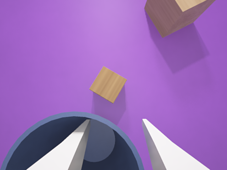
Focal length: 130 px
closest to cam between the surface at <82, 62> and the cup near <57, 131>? the cup near <57, 131>
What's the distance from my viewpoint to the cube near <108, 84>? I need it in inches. 6.1 inches
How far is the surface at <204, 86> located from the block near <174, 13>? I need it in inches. 4.5 inches
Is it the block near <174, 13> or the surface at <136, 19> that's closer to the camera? the block near <174, 13>
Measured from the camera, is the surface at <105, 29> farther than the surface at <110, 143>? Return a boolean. true
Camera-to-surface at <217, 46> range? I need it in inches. 7.9 inches
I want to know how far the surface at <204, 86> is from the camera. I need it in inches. 7.5 inches
